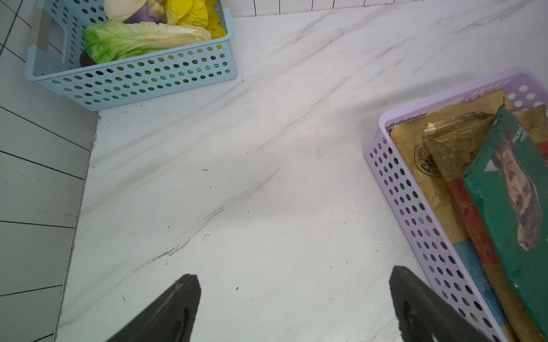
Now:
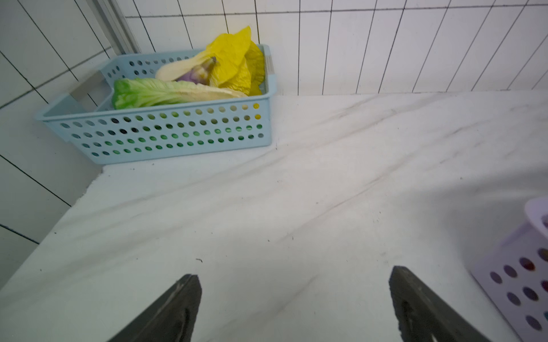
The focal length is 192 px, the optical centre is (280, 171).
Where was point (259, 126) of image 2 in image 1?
[225, 63]
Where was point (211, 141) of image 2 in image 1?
[186, 80]
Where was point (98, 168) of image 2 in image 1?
[94, 114]
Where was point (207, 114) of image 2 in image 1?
[178, 58]
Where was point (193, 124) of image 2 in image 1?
[168, 68]
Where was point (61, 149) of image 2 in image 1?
[58, 103]
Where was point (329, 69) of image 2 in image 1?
out of view
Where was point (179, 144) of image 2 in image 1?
[159, 86]
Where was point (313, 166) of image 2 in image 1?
[274, 94]
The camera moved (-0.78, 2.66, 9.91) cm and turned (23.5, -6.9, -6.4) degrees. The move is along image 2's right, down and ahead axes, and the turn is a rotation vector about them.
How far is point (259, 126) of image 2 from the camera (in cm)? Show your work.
Match in image 1: (225, 63)
Lens distortion: small, but non-square pixels can throw off triangulation
Depth ≈ 27.4 cm
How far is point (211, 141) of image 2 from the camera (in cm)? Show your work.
Match in image 1: (186, 80)
Lens distortion: small, but non-square pixels can throw off triangulation
Depth ≈ 27.9 cm
